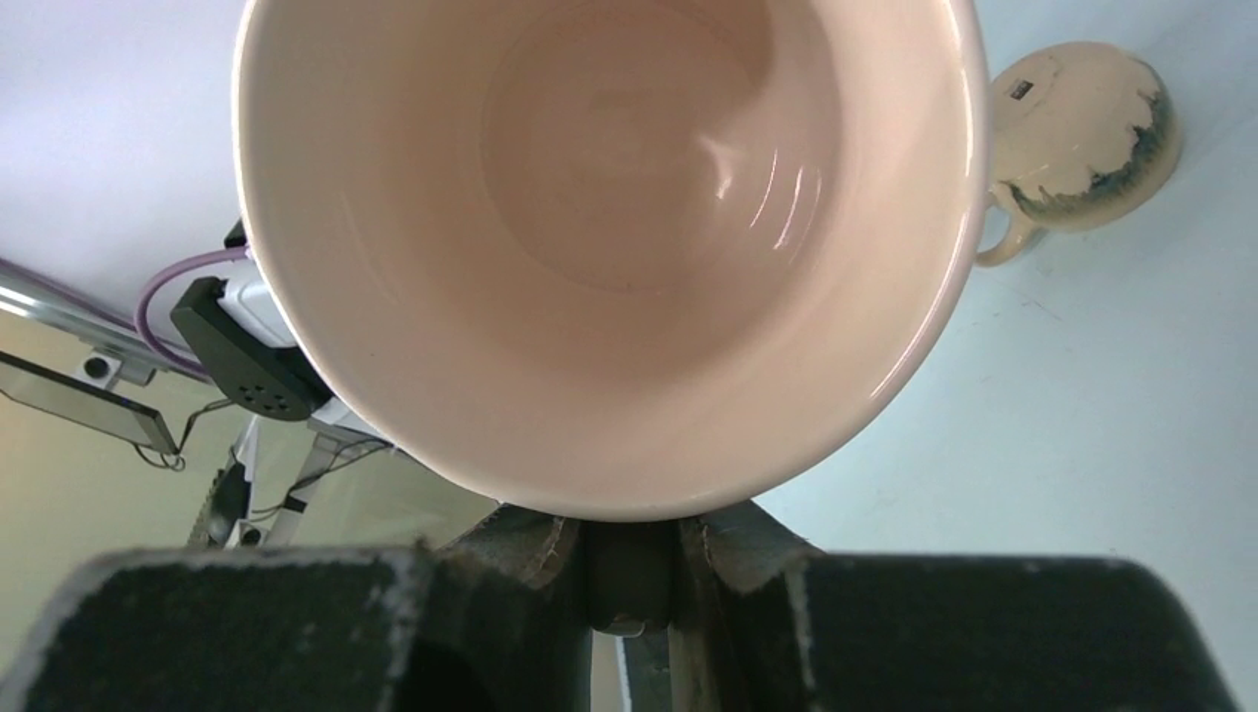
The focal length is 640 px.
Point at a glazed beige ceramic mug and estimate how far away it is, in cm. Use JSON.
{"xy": [1085, 126], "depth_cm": 33.9}
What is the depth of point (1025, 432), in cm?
37.0
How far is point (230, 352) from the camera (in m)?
0.39
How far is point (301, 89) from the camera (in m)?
0.09
